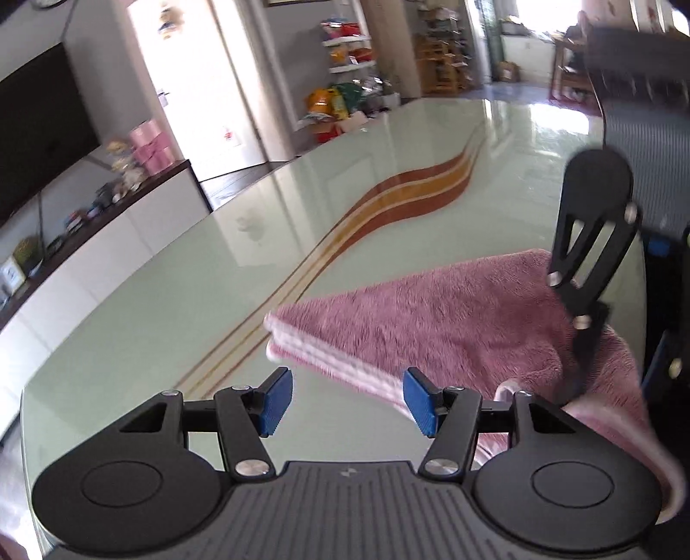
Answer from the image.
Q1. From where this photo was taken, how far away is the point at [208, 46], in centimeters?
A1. ~169.8 cm

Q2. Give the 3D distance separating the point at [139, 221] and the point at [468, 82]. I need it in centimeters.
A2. ~367.5 cm

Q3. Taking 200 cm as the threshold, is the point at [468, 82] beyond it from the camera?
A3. yes

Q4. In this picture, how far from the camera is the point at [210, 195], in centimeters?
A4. ~222.1 cm

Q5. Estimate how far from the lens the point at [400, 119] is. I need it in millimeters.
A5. ~714 mm

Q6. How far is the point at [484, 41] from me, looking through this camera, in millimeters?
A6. ~2946 mm

